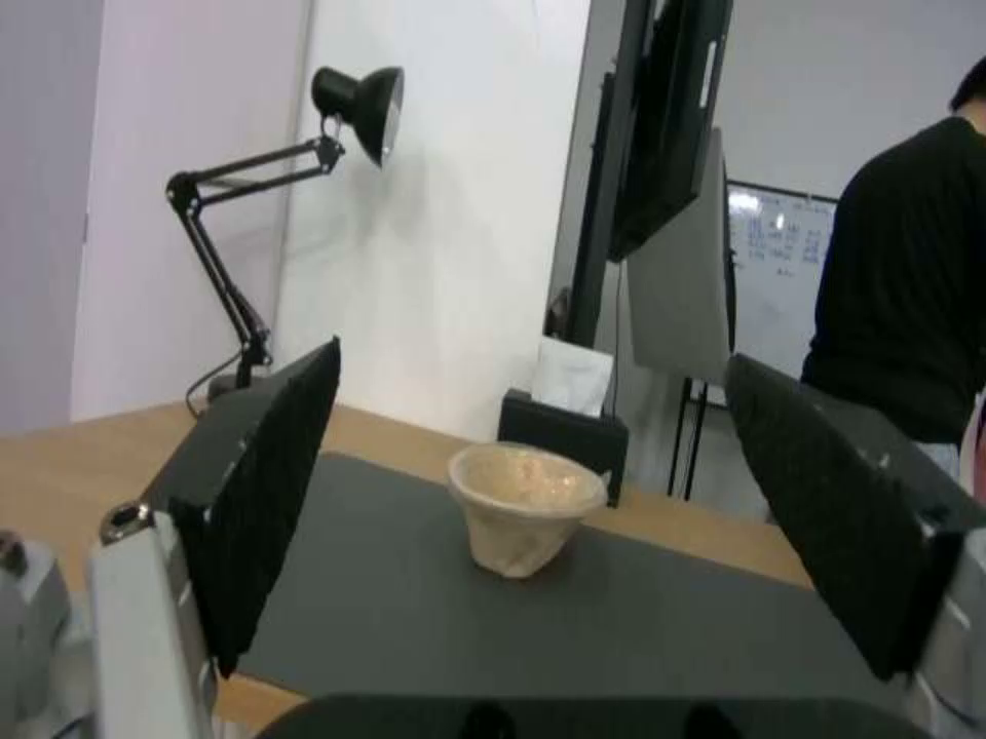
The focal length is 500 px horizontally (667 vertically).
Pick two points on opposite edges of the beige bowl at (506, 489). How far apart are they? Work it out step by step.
Real size ≈ 13.1 cm
Opposite edges: (465, 449), (563, 544)
Size in pixels = √((563 − 465)² + (544 − 449)²) = 136 px
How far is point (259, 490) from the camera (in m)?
0.091
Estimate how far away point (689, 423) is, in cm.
291.2
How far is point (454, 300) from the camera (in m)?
0.946
